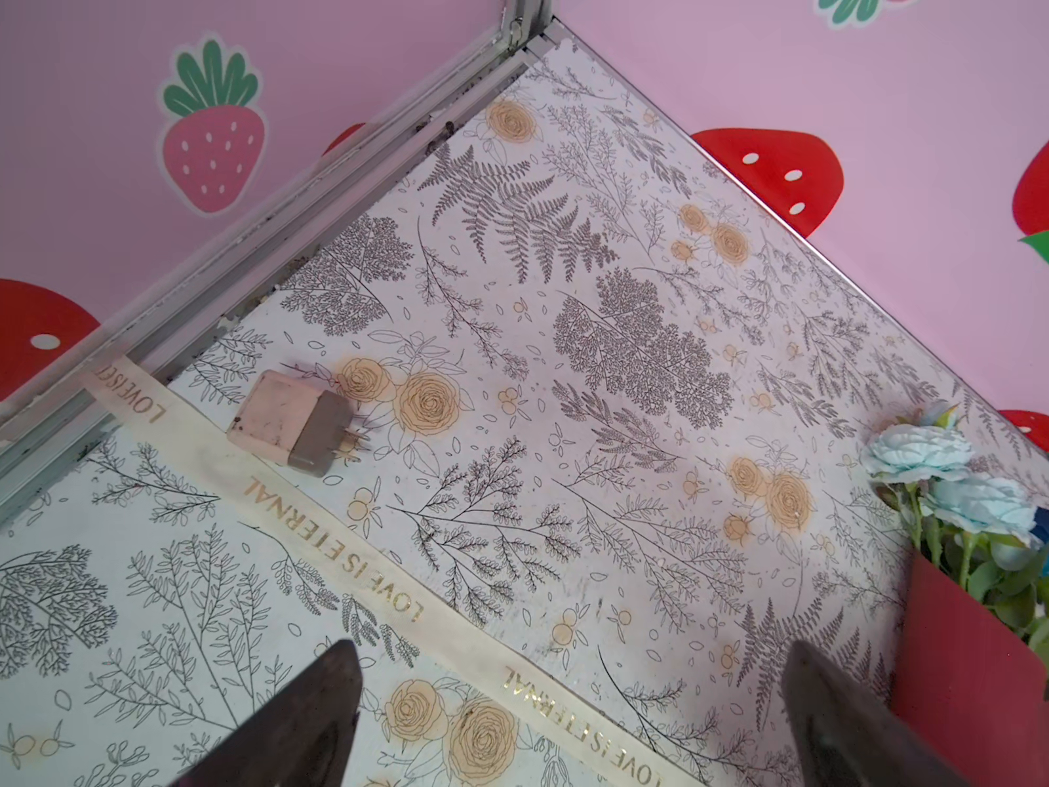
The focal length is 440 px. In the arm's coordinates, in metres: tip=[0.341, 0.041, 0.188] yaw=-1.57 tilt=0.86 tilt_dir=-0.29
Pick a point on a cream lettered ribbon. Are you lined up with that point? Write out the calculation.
Cream lettered ribbon: at (148, 408)
Spot straight below the gripper: (473, 614)
Offset right in the picture: about -0.177 m
Offset up in the picture: about 0.100 m
Picture right, in the arm's axes = (cos(yaw), sin(yaw)) = (cos(-1.57), sin(-1.57)) = (0.001, -1.000)
Picture up, in the arm's axes = (-sin(yaw), cos(yaw)) = (1.000, 0.001)
Move = offset right * picture right + offset up * picture up = -0.177 * (0.001, -1.000) + 0.100 * (1.000, 0.001) = (0.100, 0.177) m
New position = tip + move = (0.341, 0.041) + (0.100, 0.177) = (0.441, 0.218) m
Distance to move = sqrt(0.100^2 + 0.177^2) = 0.203 m
Lined up (within 0.02 m)? 0.203 >= 0.02, so no
